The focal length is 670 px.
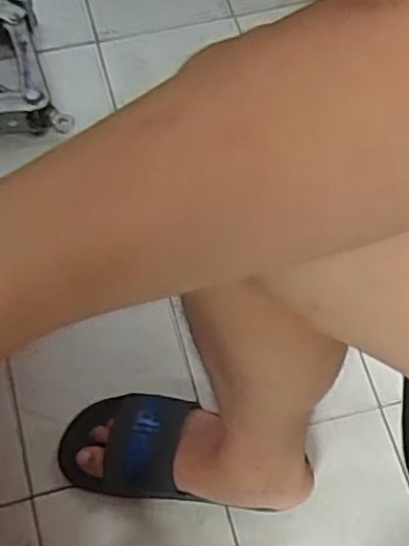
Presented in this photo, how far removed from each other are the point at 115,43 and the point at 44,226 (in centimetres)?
83.6

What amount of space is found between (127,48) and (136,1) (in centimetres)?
7.5

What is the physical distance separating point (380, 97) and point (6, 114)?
0.716 metres

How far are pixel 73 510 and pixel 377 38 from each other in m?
0.601

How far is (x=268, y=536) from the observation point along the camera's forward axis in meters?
0.671

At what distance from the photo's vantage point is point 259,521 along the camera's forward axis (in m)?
0.675

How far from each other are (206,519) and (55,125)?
0.514m

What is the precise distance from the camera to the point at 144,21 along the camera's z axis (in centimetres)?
97.3

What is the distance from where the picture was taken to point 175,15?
98.0 centimetres

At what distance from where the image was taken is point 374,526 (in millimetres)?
674

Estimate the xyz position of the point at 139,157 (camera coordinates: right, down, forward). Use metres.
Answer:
(-0.018, -0.032, 0.194)

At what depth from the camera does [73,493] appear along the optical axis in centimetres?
68.7

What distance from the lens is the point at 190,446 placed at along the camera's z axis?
639 millimetres

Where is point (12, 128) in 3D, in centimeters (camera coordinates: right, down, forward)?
(-23.6, -17.4, 85.5)

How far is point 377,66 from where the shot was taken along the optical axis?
0.676 feet

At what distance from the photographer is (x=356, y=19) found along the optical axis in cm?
21.3

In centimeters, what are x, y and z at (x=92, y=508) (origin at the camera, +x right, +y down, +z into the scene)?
(-11.9, 25.0, 68.4)
